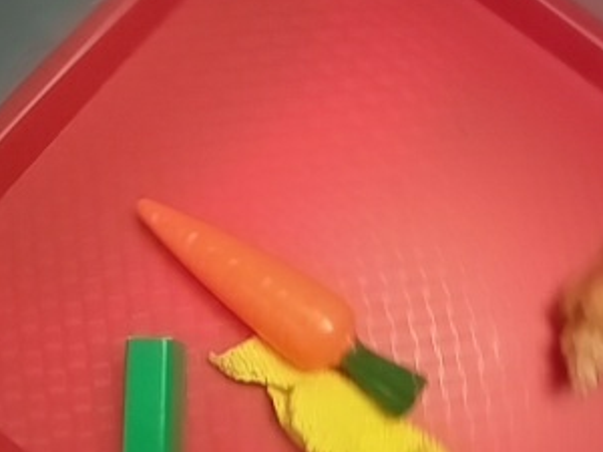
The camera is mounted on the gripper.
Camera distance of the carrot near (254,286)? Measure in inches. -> 10.1 inches
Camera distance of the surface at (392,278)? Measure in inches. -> 11.0 inches
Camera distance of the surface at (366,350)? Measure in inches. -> 10.1 inches
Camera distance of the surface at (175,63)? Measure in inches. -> 11.9 inches
